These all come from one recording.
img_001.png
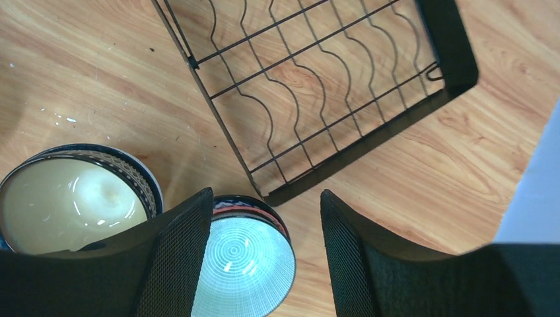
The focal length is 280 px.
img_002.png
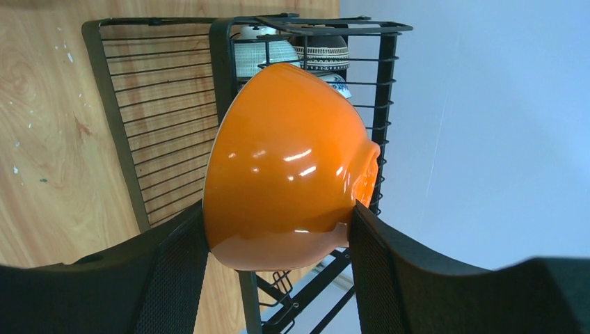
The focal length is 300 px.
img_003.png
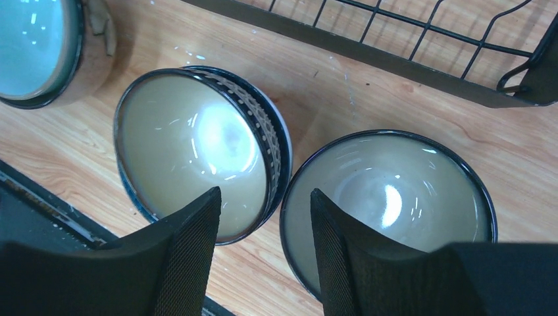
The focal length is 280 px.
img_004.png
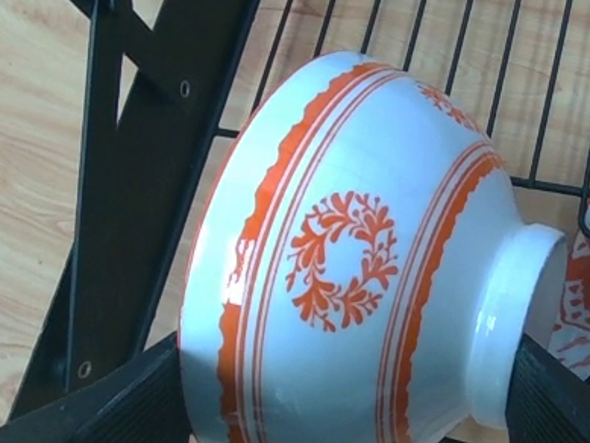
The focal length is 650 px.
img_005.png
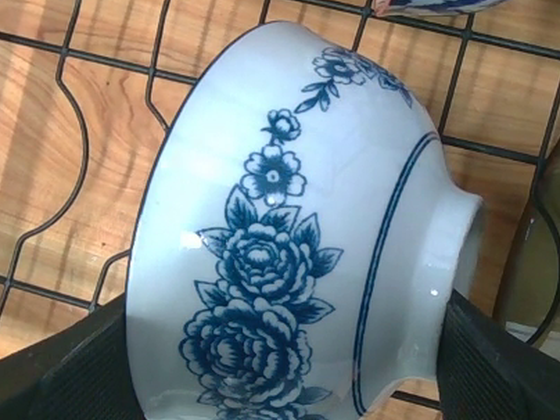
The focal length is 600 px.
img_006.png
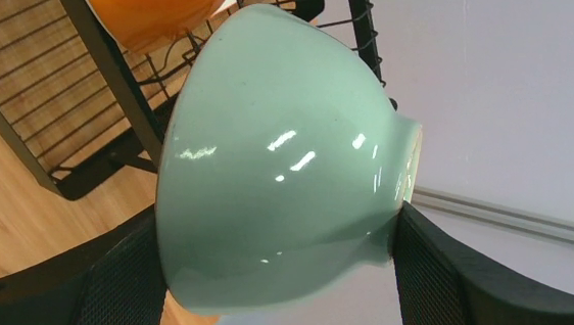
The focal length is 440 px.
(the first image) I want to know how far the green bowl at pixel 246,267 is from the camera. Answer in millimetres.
273
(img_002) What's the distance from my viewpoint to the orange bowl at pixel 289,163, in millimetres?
117
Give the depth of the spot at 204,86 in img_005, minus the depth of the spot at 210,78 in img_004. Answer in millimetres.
-125
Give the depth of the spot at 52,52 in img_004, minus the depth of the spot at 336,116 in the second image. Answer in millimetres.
195
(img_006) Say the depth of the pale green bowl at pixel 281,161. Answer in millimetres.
122
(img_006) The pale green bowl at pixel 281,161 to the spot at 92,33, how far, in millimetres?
108
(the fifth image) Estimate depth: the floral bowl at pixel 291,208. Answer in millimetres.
111
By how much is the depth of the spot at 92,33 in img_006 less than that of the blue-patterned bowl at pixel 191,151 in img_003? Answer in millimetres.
31
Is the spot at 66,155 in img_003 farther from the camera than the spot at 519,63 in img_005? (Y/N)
Y.
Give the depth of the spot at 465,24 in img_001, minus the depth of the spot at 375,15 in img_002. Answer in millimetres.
-186
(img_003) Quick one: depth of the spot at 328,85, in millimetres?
230
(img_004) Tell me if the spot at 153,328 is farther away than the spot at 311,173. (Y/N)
Y.
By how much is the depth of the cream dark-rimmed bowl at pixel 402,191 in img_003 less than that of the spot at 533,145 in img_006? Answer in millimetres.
429
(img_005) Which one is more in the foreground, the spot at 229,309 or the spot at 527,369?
spot at 527,369
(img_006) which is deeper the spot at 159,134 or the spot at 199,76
spot at 159,134
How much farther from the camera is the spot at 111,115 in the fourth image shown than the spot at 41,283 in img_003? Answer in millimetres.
150
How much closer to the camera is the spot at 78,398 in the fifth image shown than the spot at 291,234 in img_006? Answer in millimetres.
29
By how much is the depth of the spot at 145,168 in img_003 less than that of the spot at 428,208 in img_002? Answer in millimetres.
435
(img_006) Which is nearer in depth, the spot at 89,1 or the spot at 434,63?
spot at 89,1
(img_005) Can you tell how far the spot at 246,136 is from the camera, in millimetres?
113
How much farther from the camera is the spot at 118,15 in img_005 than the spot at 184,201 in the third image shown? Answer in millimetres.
42
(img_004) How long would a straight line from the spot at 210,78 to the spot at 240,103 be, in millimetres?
39
